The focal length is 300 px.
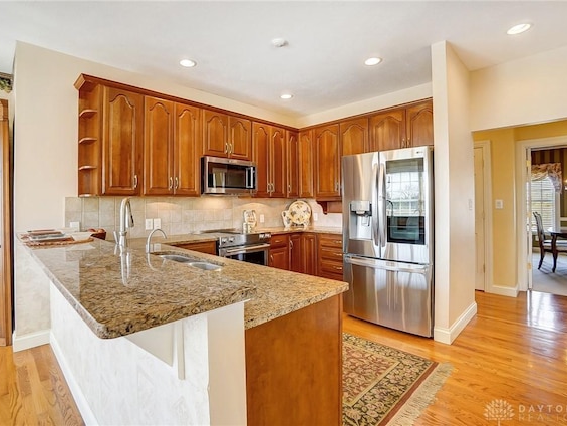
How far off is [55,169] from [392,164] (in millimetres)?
3141

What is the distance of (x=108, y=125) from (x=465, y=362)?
3.58 meters

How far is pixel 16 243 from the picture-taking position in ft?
8.51

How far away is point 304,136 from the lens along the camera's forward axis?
4.50 m

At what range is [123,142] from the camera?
282 cm

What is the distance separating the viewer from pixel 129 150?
2864mm

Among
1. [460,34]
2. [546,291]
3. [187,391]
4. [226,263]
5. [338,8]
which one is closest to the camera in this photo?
[187,391]

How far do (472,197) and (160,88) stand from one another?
3.60 metres

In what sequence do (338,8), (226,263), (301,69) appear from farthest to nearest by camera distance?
(301,69) → (338,8) → (226,263)

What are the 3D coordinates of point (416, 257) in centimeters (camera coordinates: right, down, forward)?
(122, 41, 285)

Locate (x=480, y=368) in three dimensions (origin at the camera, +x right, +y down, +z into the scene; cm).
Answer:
(145, 114, 230)

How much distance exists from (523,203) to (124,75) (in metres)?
5.13

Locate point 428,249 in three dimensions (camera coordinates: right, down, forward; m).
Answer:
(1.30, 0.33, 2.79)

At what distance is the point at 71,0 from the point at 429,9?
2.46 m

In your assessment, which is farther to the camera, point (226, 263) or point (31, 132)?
point (31, 132)

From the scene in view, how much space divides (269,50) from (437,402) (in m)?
2.96

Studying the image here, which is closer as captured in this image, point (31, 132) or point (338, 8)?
point (338, 8)

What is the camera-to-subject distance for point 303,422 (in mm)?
1152

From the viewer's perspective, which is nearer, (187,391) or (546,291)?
(187,391)

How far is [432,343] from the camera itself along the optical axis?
9.01ft

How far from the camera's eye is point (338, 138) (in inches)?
161

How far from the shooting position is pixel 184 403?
806 millimetres

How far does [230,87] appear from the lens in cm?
364
